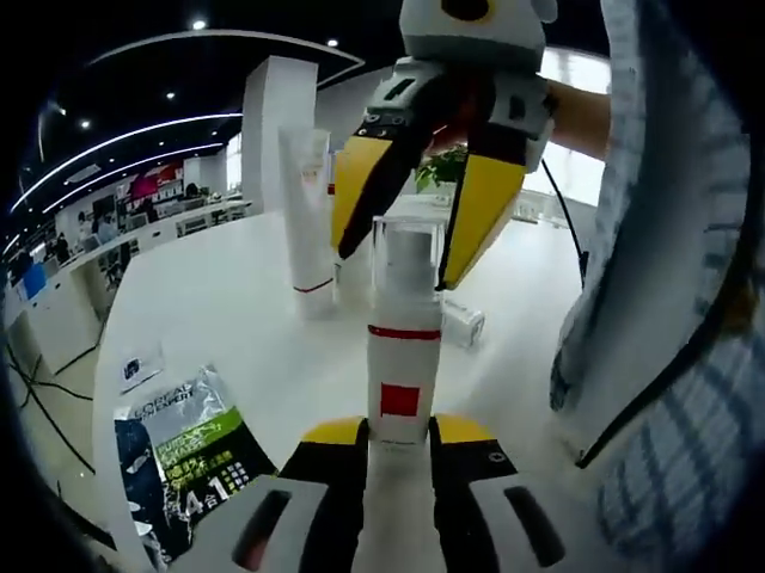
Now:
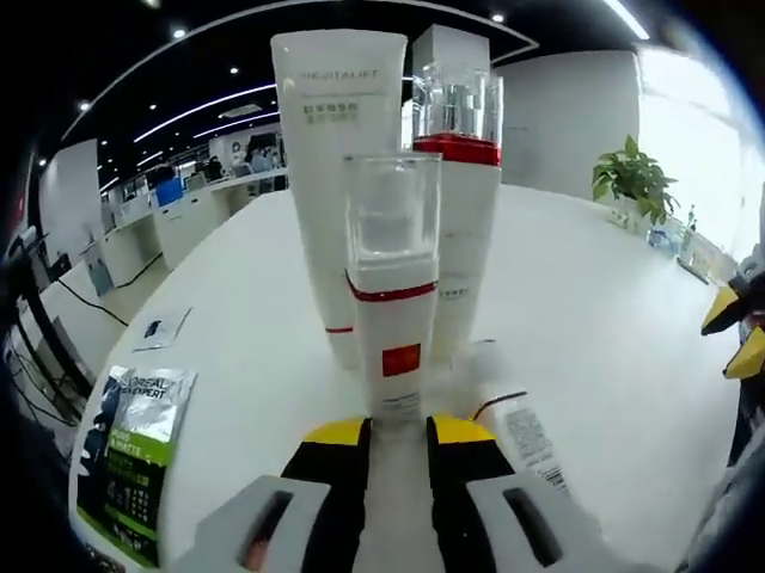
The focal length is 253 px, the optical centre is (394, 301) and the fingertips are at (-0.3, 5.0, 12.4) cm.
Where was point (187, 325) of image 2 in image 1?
[168, 350]
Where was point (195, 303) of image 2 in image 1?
[161, 337]
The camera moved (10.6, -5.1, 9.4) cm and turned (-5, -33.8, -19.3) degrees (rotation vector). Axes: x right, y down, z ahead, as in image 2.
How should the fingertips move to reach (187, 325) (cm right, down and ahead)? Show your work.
In image 1: (168, 350)
Lens distortion: large, but it mostly cancels out here
Corrected for the turn = (168, 350) rotated by (5, 33.8, 19.3) degrees = (358, 282)
Shift in x = 358 − 187 = 171 px
Pixels from centre = 358 − 394 = -36 px
Depth = (focal length × move right − pixels from centre × move ahead) / shift = (253 × 10.6 − (-36) × 9.4) / 171 = (2681.8 − (-338.4)) / 171 = 3020.2 / 171 = 17.7 cm
Right of the camera ≈ -19.5 cm
Down from the camera ≈ 2.3 cm
From the fingertips = (right, down, depth) − fingertips = (-19.5, 2.3, 17.7) − (-0.3, 5.0, 12.4) = (-19.2, -2.7, 5.3) cm
Between the fingers? no
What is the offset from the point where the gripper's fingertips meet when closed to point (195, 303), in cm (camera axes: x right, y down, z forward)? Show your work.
In image 1: (161, 337)
Lens distortion: too large to triangulate
Estimated depth ≈ 21.0 cm
Right of the camera ≈ -21.4 cm
Down from the camera ≈ 0.3 cm
From the fingertips = (right, down, depth) − fingertips = (-21.4, 0.3, 21.0) − (-0.3, 5.0, 12.4) = (-21.1, -4.7, 8.6) cm
Between the fingers? no
